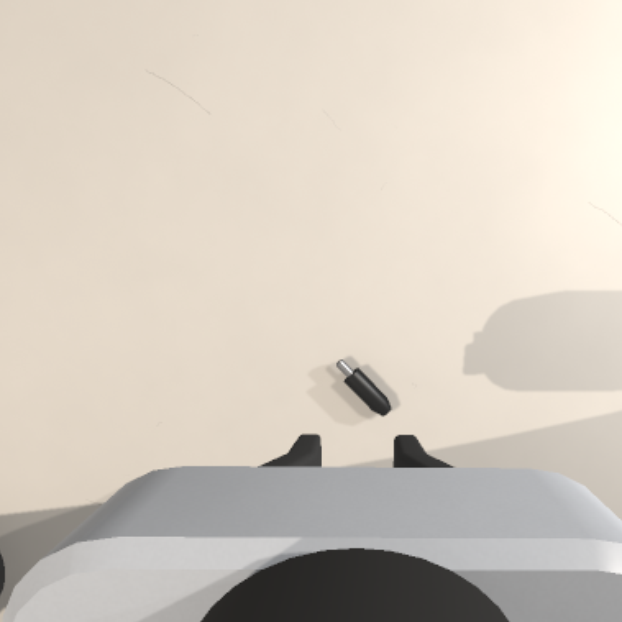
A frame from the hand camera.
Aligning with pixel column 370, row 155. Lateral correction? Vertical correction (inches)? Right 0.3 inches / up 5.1 inches
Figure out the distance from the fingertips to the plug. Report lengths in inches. 3.9 inches
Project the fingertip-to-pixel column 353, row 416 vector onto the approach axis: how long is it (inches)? 4.3 inches
